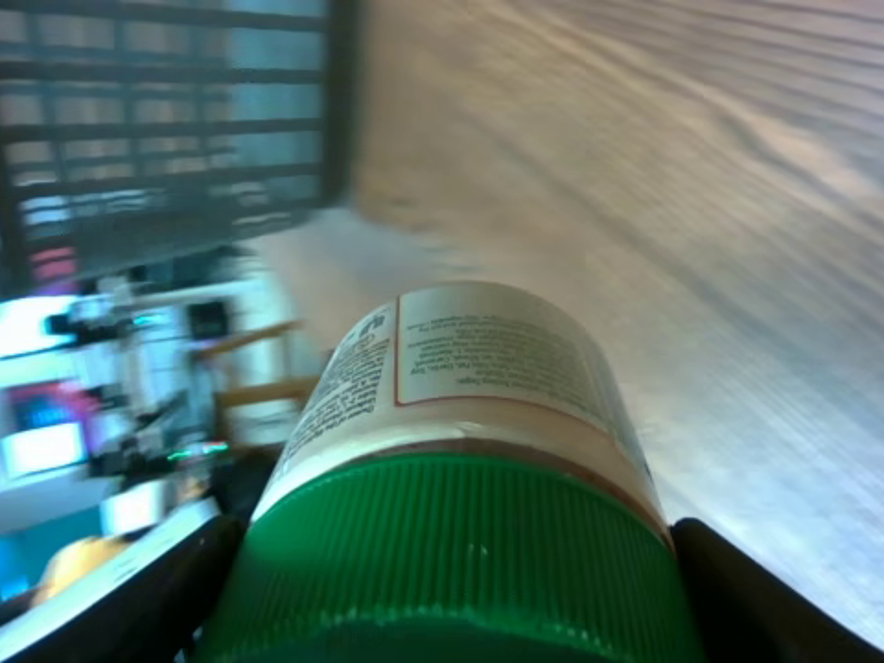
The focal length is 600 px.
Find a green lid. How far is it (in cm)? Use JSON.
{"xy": [433, 555], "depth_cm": 6.4}
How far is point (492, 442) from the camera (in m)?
0.078
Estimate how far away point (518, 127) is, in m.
0.349
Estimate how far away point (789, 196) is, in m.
0.232
